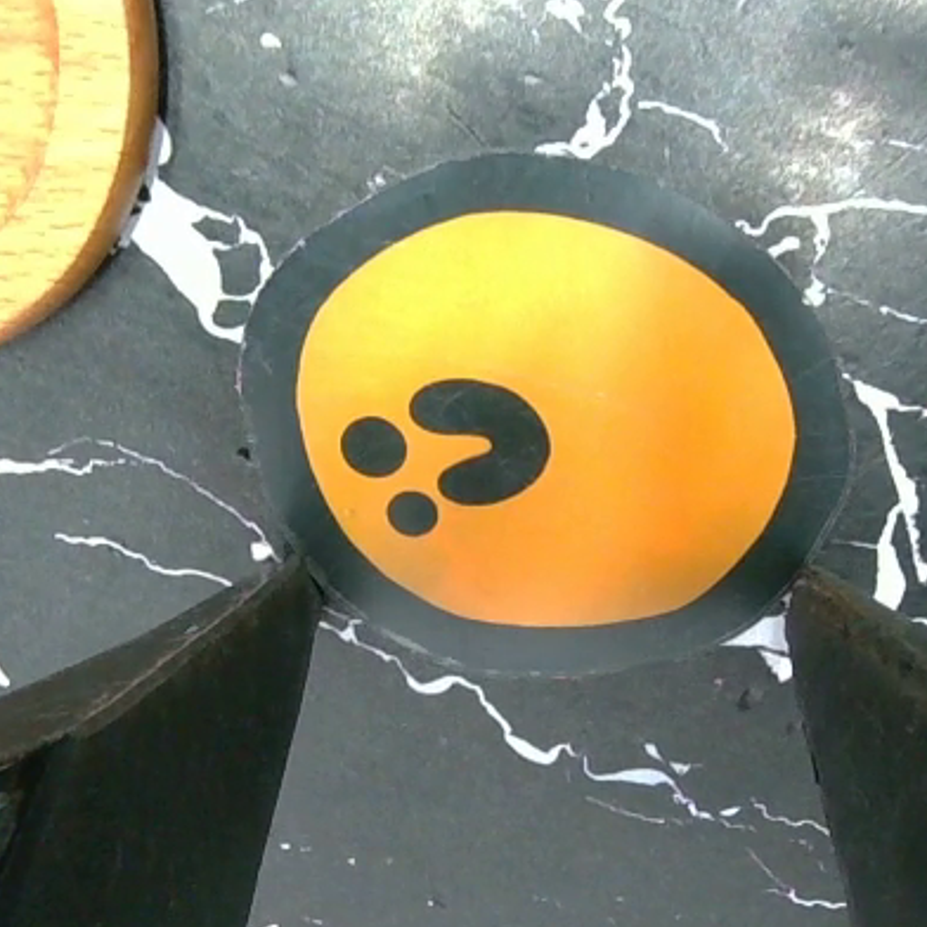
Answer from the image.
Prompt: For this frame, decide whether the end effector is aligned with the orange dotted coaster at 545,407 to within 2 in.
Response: Yes.

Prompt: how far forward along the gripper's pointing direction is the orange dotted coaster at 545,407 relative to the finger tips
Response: 1.3 cm.

